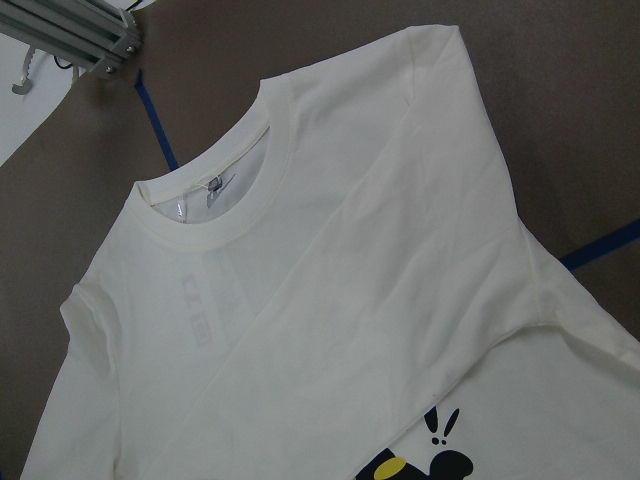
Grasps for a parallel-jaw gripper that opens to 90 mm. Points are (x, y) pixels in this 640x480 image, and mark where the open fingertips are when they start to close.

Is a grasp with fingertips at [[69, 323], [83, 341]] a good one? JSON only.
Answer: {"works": true}

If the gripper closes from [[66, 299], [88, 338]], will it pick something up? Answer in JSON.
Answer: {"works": false, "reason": "slips"}

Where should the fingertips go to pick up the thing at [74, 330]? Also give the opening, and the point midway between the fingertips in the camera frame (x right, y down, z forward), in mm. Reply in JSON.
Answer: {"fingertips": [[64, 335], [90, 300]], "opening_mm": 55, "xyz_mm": [-257, 84, 487]}

